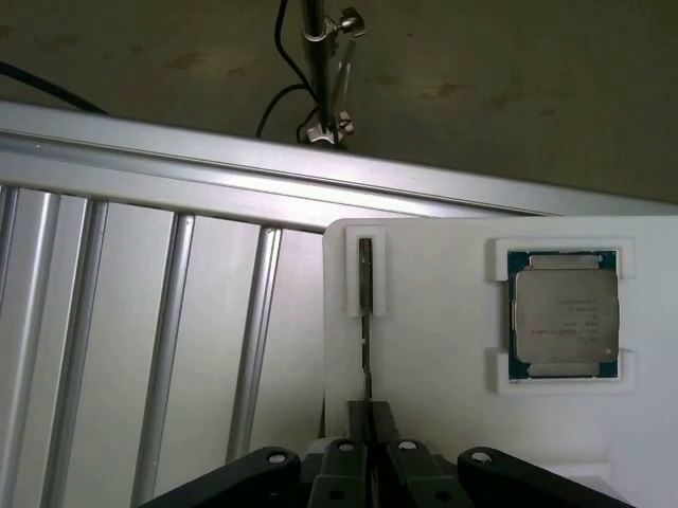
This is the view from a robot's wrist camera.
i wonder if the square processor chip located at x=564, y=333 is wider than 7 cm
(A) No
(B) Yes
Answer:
(A) No
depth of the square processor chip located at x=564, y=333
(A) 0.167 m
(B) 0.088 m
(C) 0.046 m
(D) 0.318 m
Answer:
(A) 0.167 m
